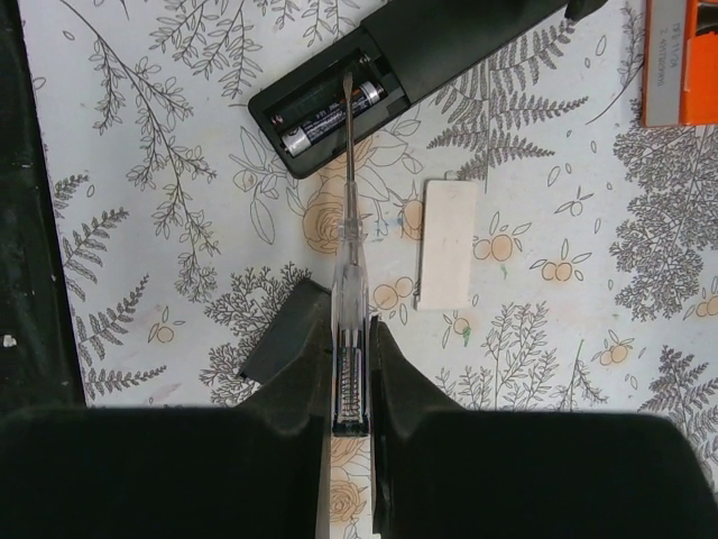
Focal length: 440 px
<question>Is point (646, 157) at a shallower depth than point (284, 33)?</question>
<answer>no</answer>
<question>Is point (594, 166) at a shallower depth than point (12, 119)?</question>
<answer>no</answer>
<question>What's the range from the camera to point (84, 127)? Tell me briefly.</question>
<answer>The depth is 17.3 cm.</answer>
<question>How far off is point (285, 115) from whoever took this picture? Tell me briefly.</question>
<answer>17.3 cm or so.</answer>
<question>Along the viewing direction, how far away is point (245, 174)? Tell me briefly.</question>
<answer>Around 18.6 cm.</answer>
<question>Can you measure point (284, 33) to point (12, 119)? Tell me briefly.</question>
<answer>It comes to 11.2 cm.</answer>
